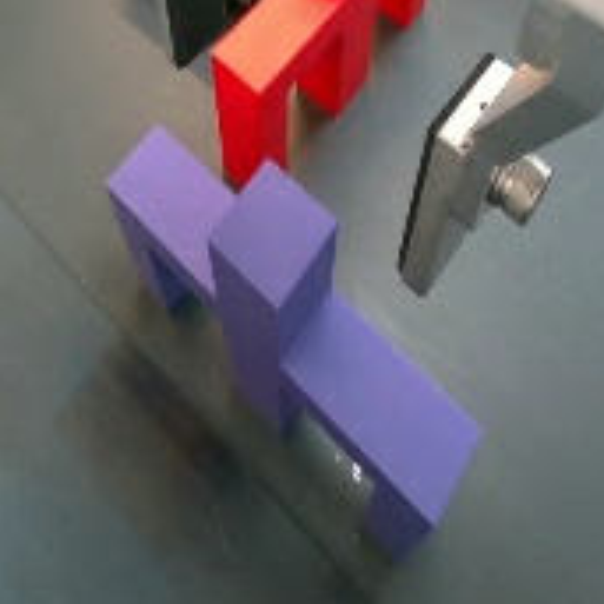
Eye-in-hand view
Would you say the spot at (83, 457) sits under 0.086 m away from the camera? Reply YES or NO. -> NO
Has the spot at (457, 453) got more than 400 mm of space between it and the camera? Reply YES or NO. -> NO
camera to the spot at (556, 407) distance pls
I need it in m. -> 0.264 m
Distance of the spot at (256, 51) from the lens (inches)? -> 9.7 in
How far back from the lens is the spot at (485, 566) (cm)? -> 23.9 cm
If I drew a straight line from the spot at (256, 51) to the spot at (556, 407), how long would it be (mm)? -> 185 mm
